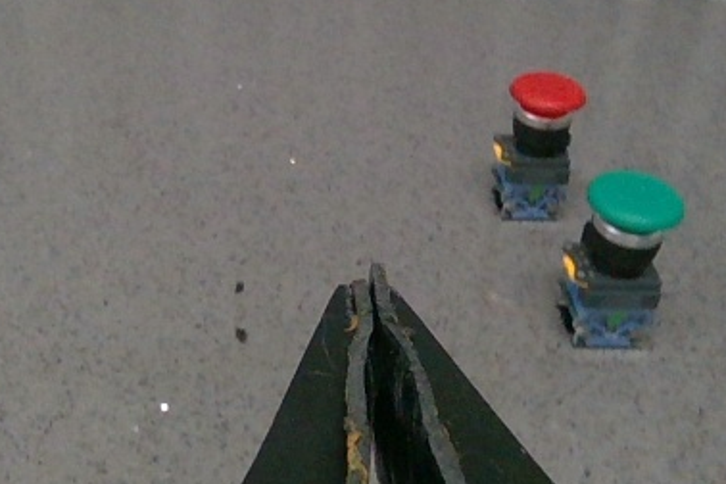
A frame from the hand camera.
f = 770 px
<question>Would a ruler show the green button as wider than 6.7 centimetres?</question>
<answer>no</answer>
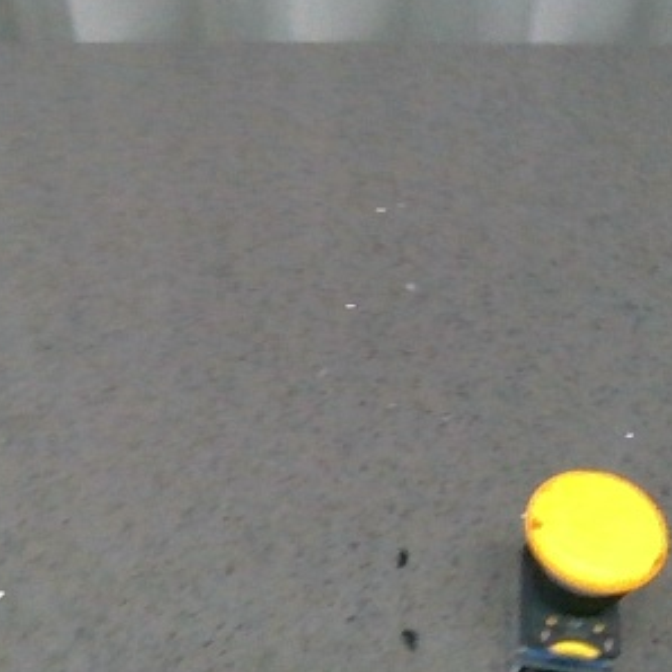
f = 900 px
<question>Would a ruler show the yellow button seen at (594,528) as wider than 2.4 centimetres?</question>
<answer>yes</answer>
